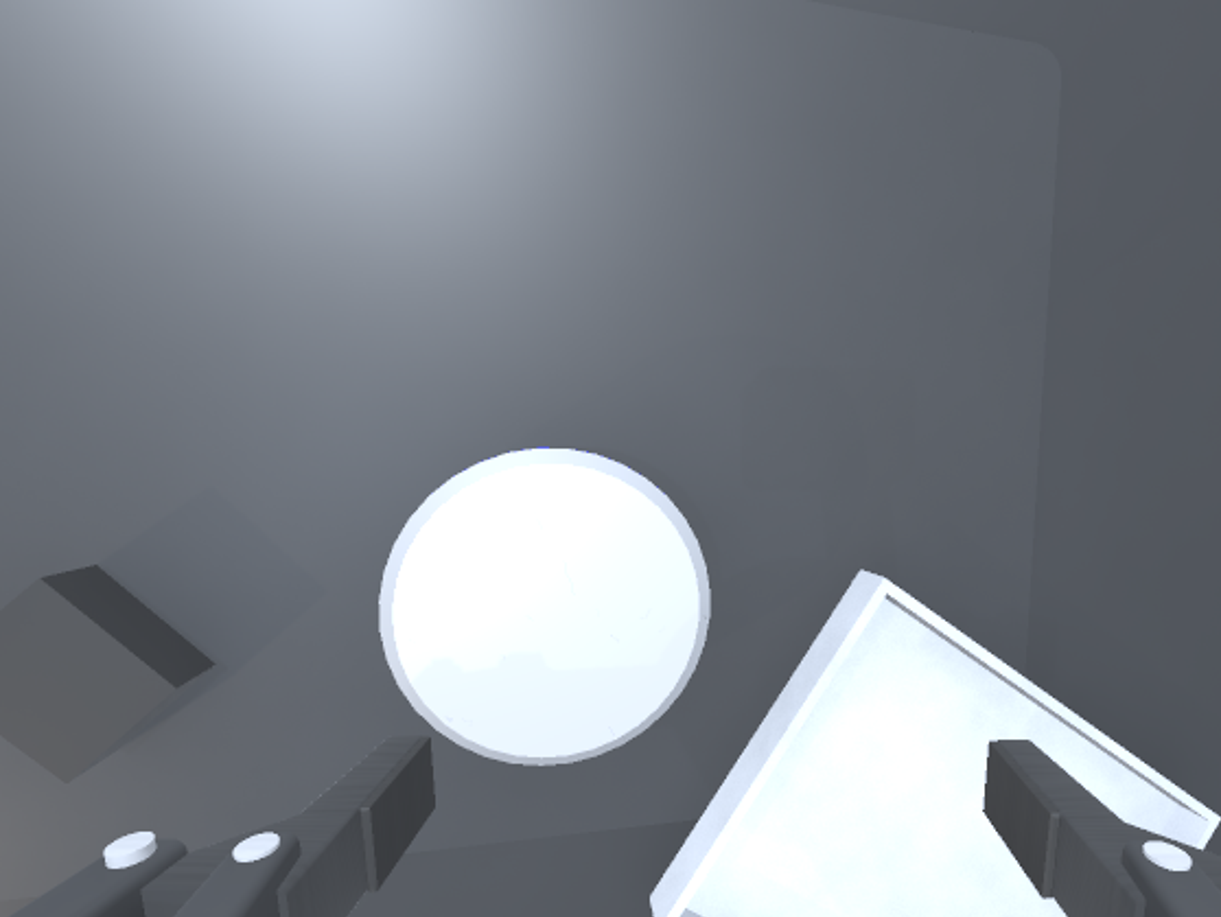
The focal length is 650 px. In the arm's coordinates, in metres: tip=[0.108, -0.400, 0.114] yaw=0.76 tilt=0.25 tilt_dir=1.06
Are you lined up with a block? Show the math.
Block: at (86, 670)
Spot straight below the gripper: (648, 656)
Offset right in the image ≈ -0.136 m
Offset up in the image ≈ 0.002 m
Image right, in the arm's axes = (cos(yaw), sin(yaw)) = (cos(0.76), sin(0.76)) = (0.725, 0.689)
Image up, in the arm's axes = (-sin(yaw), cos(yaw)) = (-0.689, 0.725)
Move = offset right × image right + offset up × image up = -0.136 × (0.725, 0.689) + 0.002 × (-0.689, 0.725) = (-0.100, -0.092) m
Target = tip + move = (0.108, -0.400) + (-0.100, -0.092) = (0.008, -0.492) m
Length of the move = √((-0.100)² + (-0.092)²) = 0.136 m
Lined up (within 0.02 m)? 0.136 ≥ 0.02, so no
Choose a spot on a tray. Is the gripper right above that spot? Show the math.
Tray: at (904, 841)
Spot straight below the gripper: (648, 656)
Offset right in the image ≈ 0.097 m
Offset up in the image ≈ -0.085 m
Image right, in the arm's axes = (cos(yaw), sin(yaw)) = (cos(0.76), sin(0.76)) = (0.725, 0.689)
Image up, in the arm's axes = (-sin(yaw), cos(yaw)) = (-0.689, 0.725)
Move = offset right × image right + offset up × image up = 0.097 × (0.725, 0.689) + (-0.085) × (-0.689, 0.725) = (0.129, 0.005) m
Target = tip + move = (0.108, -0.400) + (0.129, 0.005) = (0.237, -0.395) m
Length of the move = √(0.129² + 0.005²) = 0.129 m
Lined up (within 0.02 m)? 0.129 ≥ 0.02, so no
